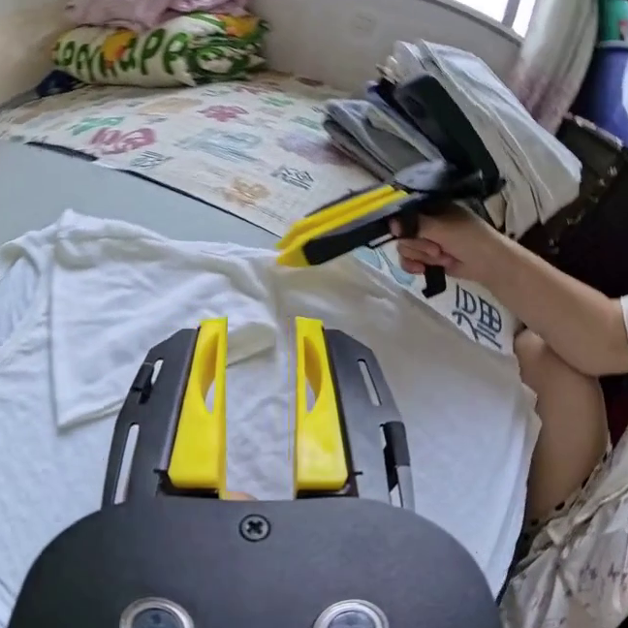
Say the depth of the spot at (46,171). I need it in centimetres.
approximately 33.8 cm

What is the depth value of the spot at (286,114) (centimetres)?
approximately 71.4 cm

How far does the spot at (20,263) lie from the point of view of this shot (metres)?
approximately 0.219 m

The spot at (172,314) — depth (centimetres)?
approximately 24.3 cm

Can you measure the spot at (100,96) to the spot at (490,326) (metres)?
approximately 1.540 m

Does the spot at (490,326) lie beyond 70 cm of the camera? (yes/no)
no

